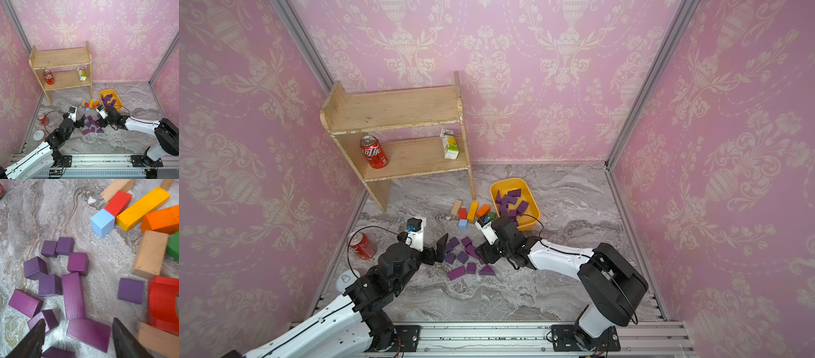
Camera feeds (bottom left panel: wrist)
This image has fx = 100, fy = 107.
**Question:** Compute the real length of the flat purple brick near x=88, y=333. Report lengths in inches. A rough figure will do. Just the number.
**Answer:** 2

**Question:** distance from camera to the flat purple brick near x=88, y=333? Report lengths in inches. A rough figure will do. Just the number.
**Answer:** 6

